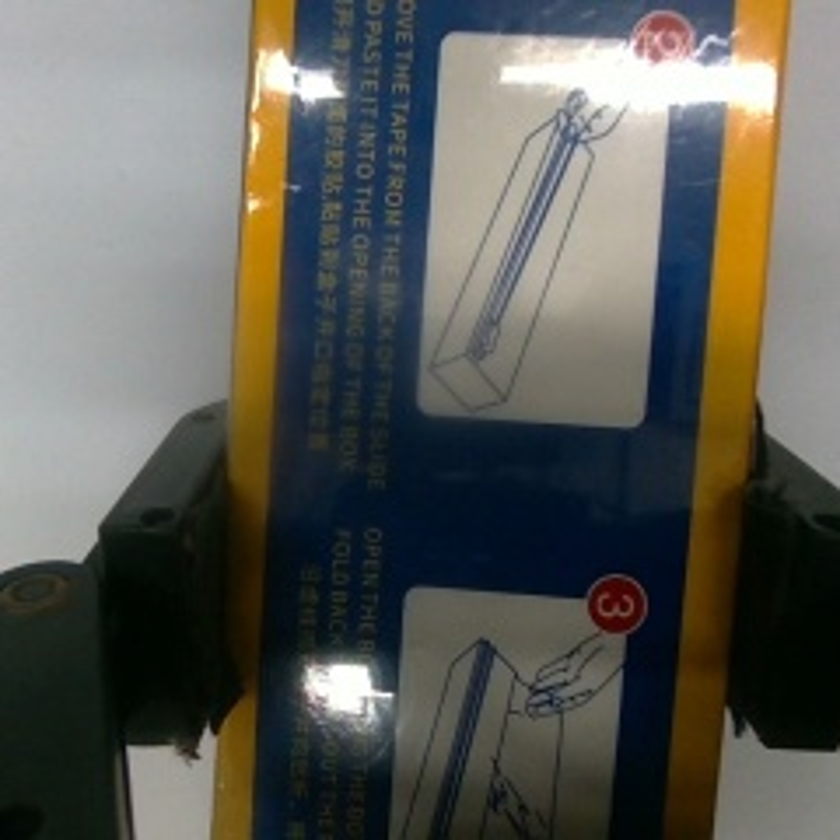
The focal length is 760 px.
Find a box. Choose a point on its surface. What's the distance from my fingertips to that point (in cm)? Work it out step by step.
Where the fingertips would meet: pixel (440, 463), depth ≈ 11.2 cm
Box: pixel (509, 201), depth ≈ 7.7 cm
Forward = object depth − fingertip depth = 7.7 − 11.2 = -3.5 cm
Right of the fingertips ≈ 0.4 cm
Down from the fingertips ≈ -2.9 cm
Straight-line distance = √(forward² + right² + down²) = √((-3.5)² + 0.4² + (-2.9)²) = 4.6 cm
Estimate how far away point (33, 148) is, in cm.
13.1
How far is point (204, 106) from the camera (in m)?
0.129
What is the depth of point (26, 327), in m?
0.133
